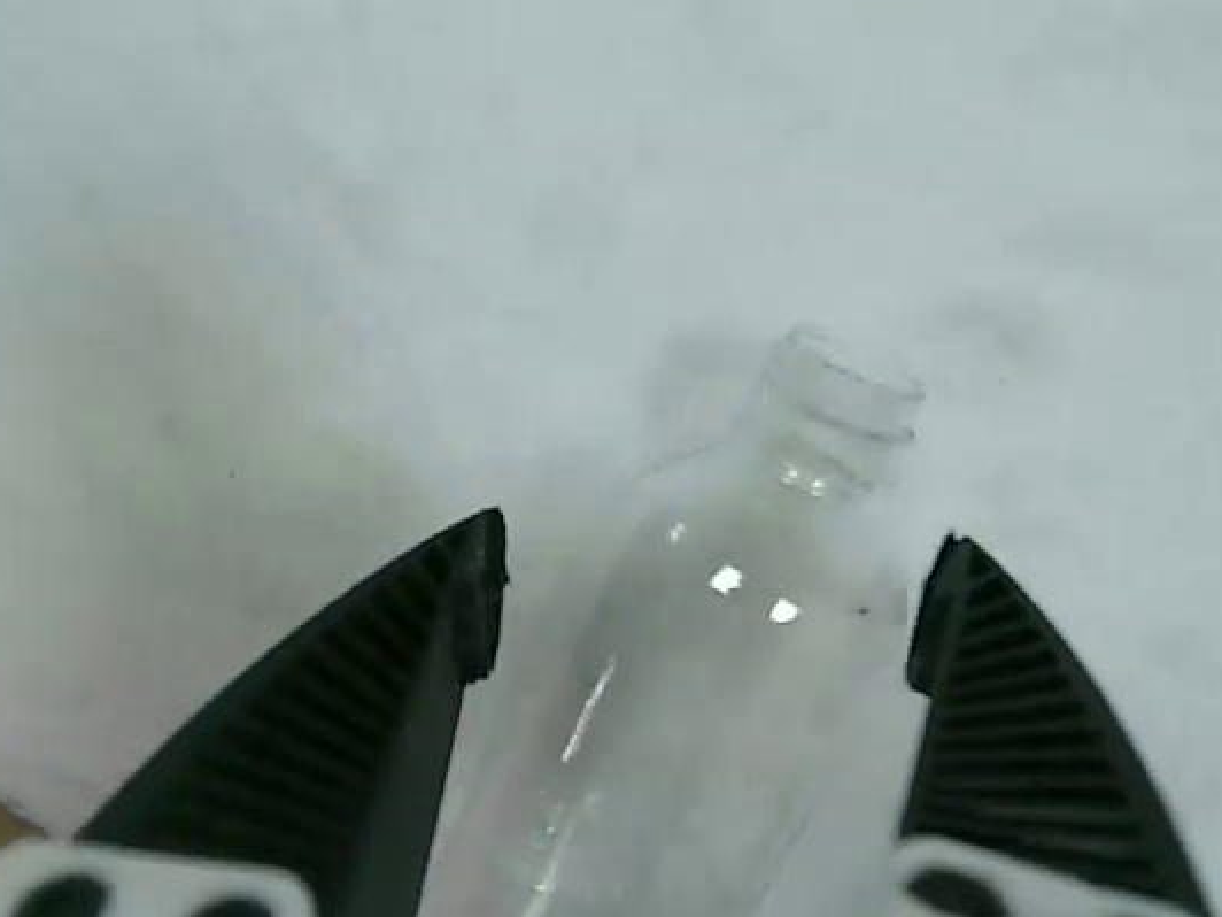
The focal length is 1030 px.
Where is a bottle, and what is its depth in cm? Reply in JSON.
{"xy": [612, 853], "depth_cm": 17.3}
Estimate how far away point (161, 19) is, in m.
0.154
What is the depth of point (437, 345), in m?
0.157
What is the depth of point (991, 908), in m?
0.074
